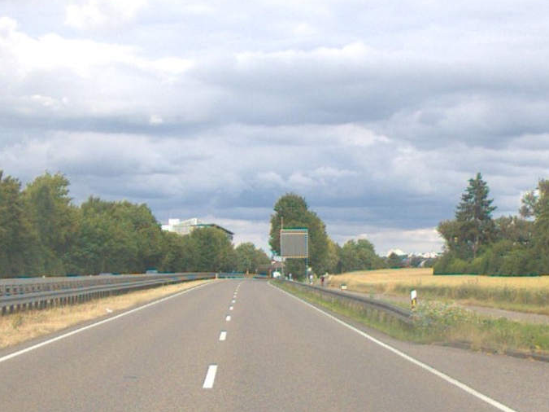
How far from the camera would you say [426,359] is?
77.4 ft

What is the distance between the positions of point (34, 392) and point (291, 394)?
128 inches

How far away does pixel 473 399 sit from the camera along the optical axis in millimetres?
16157

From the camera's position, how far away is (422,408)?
1509 centimetres

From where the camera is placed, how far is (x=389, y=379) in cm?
1904

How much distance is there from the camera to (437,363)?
2230 cm

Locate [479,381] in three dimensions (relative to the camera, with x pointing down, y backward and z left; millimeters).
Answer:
(2412, -18836, -2965)

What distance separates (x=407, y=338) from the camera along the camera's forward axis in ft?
100.0

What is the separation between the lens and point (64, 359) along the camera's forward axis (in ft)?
74.1

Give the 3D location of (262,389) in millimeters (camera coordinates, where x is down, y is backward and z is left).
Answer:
(2314, -17275, 158)

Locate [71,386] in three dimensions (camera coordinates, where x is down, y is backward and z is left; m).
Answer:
(2.27, -17.27, 2.67)

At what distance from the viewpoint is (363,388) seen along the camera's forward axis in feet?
57.7

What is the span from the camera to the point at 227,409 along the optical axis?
14.8 m
